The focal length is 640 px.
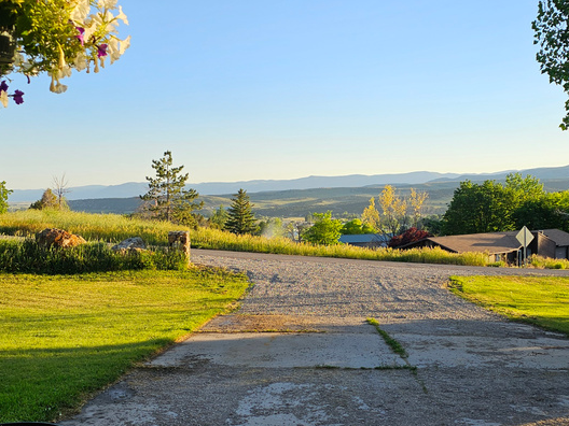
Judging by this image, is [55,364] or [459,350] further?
[459,350]

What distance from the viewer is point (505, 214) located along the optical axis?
73.2 m

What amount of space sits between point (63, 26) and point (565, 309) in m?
16.2

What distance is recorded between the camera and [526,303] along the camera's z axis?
17.6 m

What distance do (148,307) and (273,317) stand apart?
336 centimetres

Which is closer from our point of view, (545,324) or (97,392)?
(97,392)

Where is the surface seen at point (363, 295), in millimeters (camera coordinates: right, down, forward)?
(2346, 2471, 18762)

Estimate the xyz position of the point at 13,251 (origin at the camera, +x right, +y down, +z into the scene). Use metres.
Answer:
(-9.41, 1.38, 22.28)

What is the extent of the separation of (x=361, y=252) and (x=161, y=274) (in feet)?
53.2

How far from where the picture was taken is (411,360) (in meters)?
8.58

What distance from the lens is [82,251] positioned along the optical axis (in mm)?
22665

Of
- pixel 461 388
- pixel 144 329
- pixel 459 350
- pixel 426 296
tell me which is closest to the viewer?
pixel 461 388

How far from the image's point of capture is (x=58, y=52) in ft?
10.3

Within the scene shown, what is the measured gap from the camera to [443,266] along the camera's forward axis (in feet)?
100

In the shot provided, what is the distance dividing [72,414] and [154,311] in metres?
8.63

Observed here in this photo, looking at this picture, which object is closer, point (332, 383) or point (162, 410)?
point (162, 410)

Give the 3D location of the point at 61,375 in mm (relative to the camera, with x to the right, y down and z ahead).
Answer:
(-2548, 1882, 7223)

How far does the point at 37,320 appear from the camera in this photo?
12557mm

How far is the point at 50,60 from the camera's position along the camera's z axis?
321 cm

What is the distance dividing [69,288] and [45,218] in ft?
68.1

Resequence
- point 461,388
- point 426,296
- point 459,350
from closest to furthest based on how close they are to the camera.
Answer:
1. point 461,388
2. point 459,350
3. point 426,296

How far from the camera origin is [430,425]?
550 cm

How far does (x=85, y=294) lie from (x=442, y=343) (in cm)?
1080
